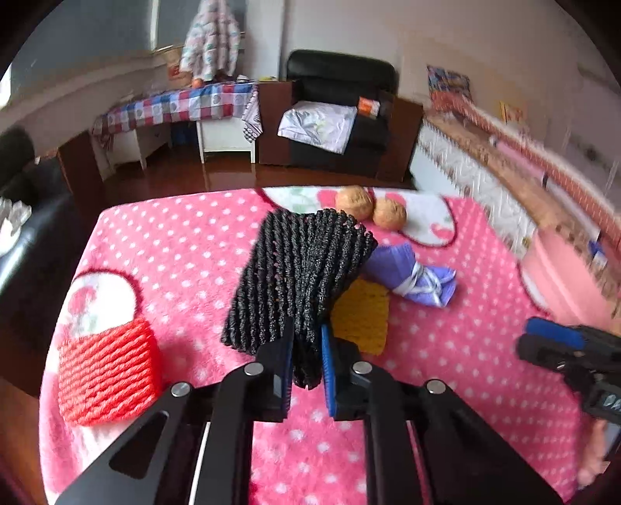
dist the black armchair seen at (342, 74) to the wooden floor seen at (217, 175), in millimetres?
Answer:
It's about 1133 mm.
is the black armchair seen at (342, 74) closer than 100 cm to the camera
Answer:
Nope
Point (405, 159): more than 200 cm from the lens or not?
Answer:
Nope
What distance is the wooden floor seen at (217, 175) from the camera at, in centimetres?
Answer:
Estimated at 133.1 cm.
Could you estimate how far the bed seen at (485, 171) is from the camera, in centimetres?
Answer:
It's about 64.5 cm away.
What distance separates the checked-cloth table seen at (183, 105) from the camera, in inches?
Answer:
The checked-cloth table seen at (183, 105) sits about 41.6 in away.
